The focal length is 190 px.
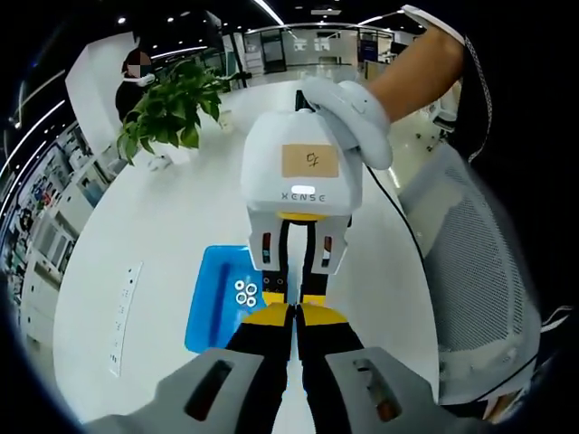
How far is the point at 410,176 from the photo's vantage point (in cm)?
145.7

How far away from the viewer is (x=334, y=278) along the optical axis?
282mm

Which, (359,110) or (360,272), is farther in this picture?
(360,272)

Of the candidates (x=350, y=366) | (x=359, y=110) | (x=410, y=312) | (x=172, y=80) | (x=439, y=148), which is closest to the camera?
(x=350, y=366)

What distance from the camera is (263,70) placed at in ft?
14.466

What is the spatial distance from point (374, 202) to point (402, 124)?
2606 millimetres

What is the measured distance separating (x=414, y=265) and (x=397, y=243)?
5.2 centimetres

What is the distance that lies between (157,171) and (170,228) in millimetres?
365

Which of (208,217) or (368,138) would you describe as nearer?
(368,138)

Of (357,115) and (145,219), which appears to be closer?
(357,115)

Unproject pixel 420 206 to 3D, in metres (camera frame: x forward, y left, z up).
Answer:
(0.336, -0.264, 0.024)

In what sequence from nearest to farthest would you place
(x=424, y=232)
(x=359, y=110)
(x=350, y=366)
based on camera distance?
1. (x=350, y=366)
2. (x=359, y=110)
3. (x=424, y=232)

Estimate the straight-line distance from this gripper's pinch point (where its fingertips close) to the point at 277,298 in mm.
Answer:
54

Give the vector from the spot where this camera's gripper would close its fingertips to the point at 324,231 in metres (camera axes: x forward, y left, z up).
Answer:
(0.039, -0.022, 0.047)

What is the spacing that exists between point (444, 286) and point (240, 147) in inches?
25.78

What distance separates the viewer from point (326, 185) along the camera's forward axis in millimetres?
83

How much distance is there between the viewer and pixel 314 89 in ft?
0.256

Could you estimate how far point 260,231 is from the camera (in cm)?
15.8

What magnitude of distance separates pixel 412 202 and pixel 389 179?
0.288ft

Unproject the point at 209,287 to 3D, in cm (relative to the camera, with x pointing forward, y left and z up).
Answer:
(26.3, 13.1, -10.7)

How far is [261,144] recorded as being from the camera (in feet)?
0.287

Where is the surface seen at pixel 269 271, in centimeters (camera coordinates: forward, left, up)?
(16.4, 2.2, -4.7)

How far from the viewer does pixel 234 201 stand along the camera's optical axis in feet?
1.367

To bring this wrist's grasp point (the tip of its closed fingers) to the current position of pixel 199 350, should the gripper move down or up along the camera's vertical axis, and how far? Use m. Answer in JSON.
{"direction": "down", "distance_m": 0.114}

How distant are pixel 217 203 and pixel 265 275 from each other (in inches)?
12.09

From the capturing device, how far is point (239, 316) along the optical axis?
253mm

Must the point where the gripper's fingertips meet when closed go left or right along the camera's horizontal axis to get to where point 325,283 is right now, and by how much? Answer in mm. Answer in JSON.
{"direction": "right", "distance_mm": 25}
